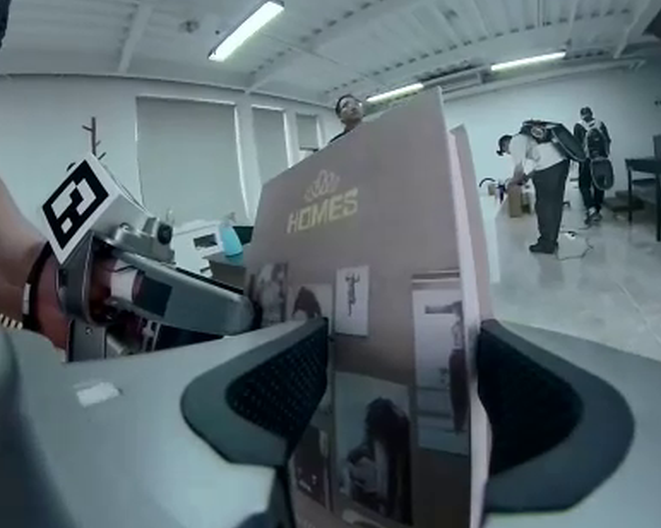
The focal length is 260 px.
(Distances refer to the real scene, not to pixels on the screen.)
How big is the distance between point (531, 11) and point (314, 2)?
8.617ft

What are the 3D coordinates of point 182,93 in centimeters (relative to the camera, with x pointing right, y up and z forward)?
(-220.3, 215.3, 301.8)

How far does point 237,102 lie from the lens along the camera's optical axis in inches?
142.90

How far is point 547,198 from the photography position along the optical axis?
1.891 m

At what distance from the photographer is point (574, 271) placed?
157.1 cm

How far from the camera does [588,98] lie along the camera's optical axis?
7.178 ft

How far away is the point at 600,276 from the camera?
4.440ft

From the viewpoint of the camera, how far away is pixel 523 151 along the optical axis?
80.78 inches

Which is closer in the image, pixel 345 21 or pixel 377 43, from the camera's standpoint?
pixel 345 21

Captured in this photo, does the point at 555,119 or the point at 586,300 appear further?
the point at 555,119

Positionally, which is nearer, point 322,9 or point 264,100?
point 322,9

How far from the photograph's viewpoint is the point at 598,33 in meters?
1.344

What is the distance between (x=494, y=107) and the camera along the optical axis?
3.254 meters

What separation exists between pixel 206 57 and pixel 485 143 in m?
4.571

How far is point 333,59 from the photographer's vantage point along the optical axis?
300.0 cm

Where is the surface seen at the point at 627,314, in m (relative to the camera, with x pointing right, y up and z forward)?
(1.676, -0.447, 0.929)

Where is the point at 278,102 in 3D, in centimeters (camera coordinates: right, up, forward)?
(-107.7, 278.8, 412.2)

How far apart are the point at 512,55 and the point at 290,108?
13.273 feet

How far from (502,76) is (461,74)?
74.4 cm

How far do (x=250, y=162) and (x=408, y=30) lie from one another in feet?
10.048

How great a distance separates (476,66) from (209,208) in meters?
4.805
